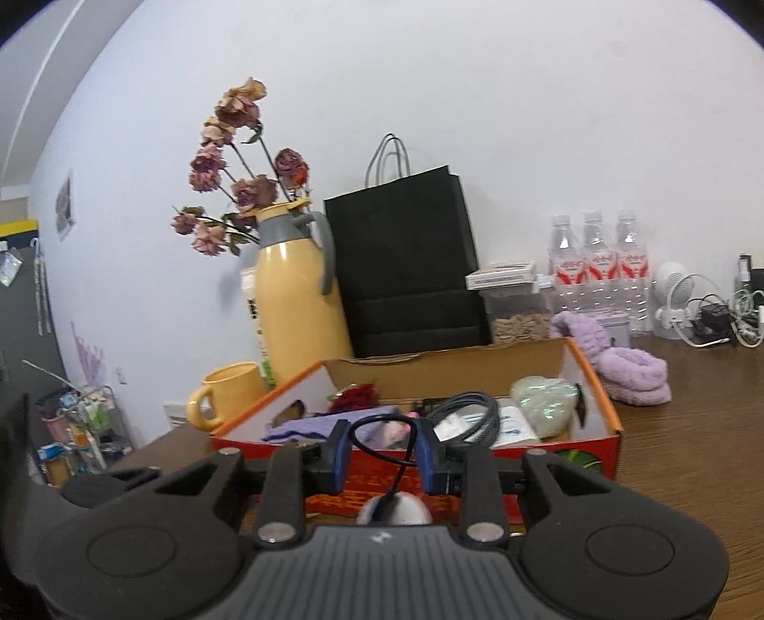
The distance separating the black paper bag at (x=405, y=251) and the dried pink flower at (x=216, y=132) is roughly 43.6 centimetres.
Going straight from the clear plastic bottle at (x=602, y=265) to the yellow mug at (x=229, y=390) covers 63.3 centimetres.
